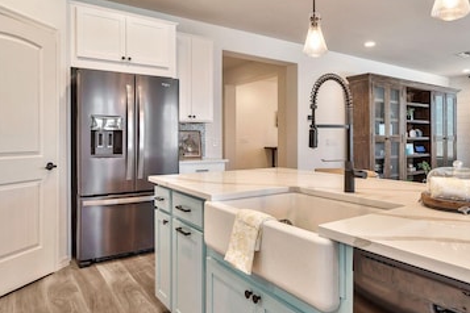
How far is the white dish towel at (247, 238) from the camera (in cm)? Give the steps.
Opposite edges: (263, 212), (235, 268)
Physical size ≈ 22.1 cm
Size in the image = √((263 − 235)² + (268 − 212)²) = 63 px
Focal length ≈ 340 px
Depth = focal length × physical size ÷ size in the image = 340 × 22.1 ÷ 63 = 119.3 cm
